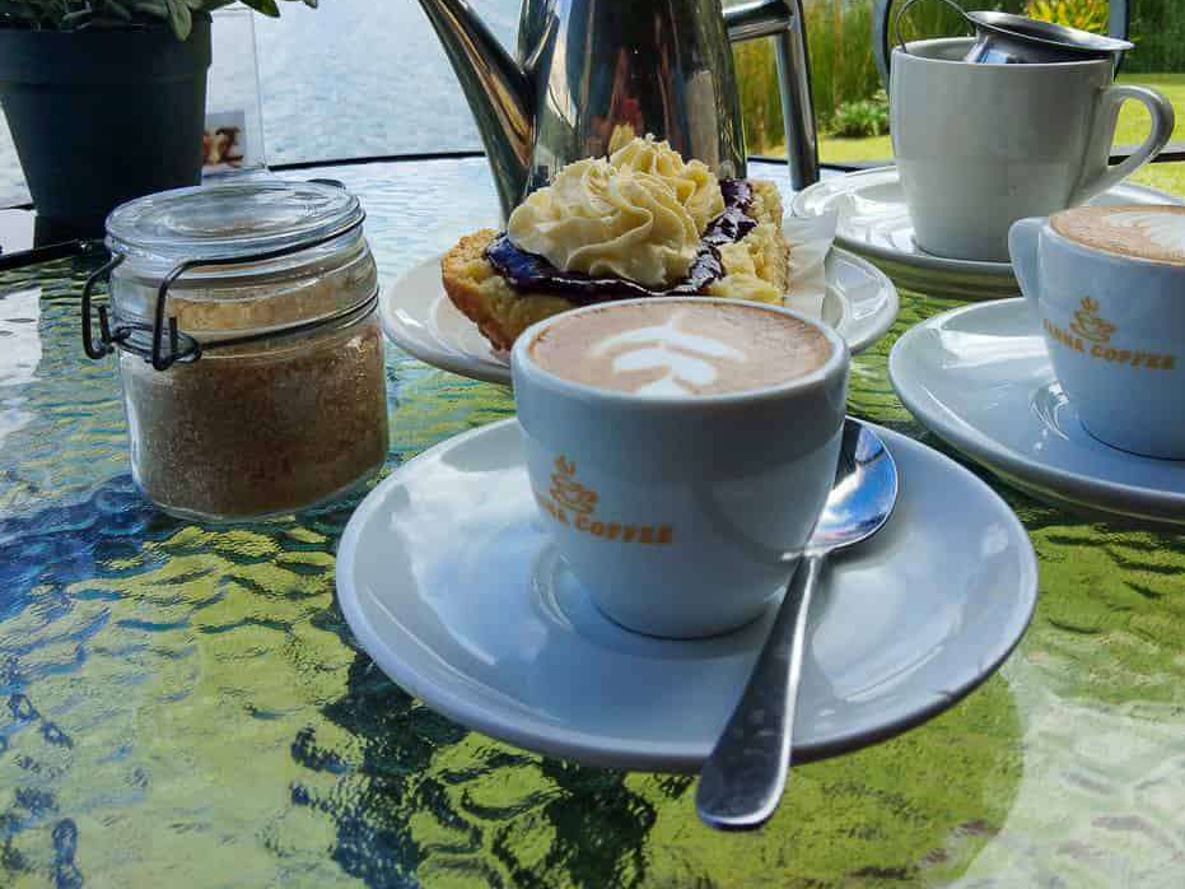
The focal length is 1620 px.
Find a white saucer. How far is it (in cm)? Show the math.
Position in the image: (659, 694)
Endpoints: (343, 605), (1021, 625)
Span in pixels = sqrt((1021 - 343)**2 + (625 - 605)**2) = 678 px
Actual span ~ 15.1 cm
Distance = focal length * actual span / span in pixels = 1620 * 15.1 / 678 = 36.1 cm
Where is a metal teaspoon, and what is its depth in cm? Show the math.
Position in the image: (779, 662)
Endpoints: (721, 825), (873, 434)
Span in pixels = sqrt((873 - 721)**2 + (825 - 434)**2) = 420 px
Actual span ~ 8.4 cm
Distance = focal length * actual span / span in pixels = 1620 * 8.4 / 420 = 32.4 cm
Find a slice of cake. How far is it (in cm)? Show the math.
Position in the image: (623, 242)
Endpoints: (443, 275), (782, 213)
Span in pixels = sqrt((782 - 443)**2 + (275 - 213)**2) = 345 px
Actual span ~ 11.4 cm
Distance = focal length * actual span / span in pixels = 1620 * 11.4 / 345 = 53.5 cm
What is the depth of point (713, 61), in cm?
70.2
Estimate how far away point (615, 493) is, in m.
0.35
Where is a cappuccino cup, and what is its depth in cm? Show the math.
Position in the image: (681, 451)
Endpoints: (671, 301), (691, 637)
Span in pixels = sqrt((691 - 671)**2 + (637 - 301)**2) = 337 px
Actual span ~ 7.3 cm
Distance = focal length * actual span / span in pixels = 1620 * 7.3 / 337 = 35.1 cm
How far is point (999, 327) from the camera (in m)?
0.54
